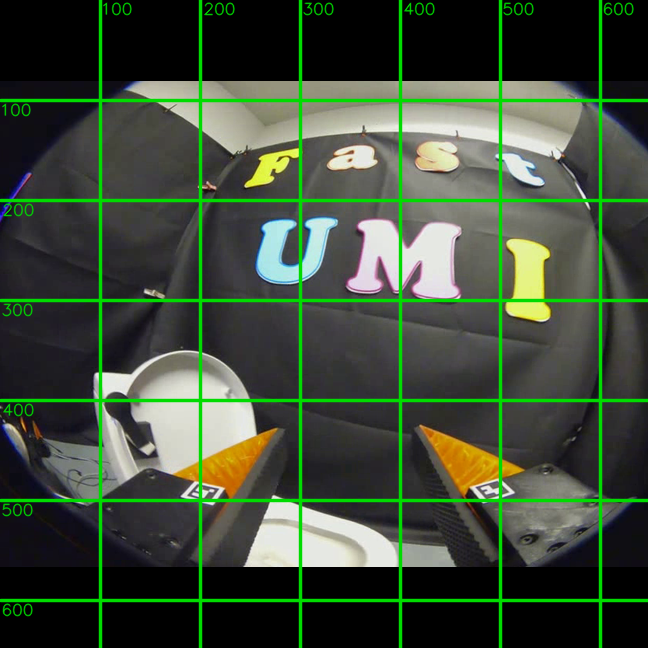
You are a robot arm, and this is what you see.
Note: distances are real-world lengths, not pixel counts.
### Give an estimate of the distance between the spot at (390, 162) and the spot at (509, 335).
40.4 inches

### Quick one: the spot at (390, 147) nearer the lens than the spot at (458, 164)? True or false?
false

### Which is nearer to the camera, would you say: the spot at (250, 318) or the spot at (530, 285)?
Should be the spot at (530, 285).

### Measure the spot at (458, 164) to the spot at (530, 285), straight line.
That's roughly 29.3 inches.

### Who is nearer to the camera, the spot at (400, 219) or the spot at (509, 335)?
The spot at (509, 335), I think.

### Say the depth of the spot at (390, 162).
Maybe 37.6 inches.

